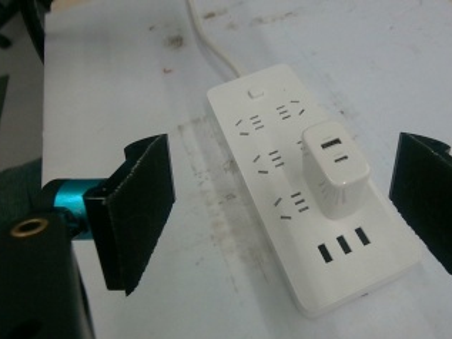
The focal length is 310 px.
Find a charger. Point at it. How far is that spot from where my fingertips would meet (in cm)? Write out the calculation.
Where the fingertips would meet: pixel (282, 188), depth ≈ 11.2 cm
Charger: pixel (335, 168), depth ≈ 18.3 cm
Forward = object depth - fingertip depth = 18.3 - 11.2 = 7.1 cm
Right of the fingertips ≈ 3.7 cm
Down from the fingertips ≈ -0.8 cm
Distance = √(forward² + right² + down²) = √(7.1² + 3.7² + (-0.8)²) = 8.0 cm
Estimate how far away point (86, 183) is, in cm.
8.3
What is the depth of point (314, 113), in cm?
26.6
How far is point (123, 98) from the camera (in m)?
0.34
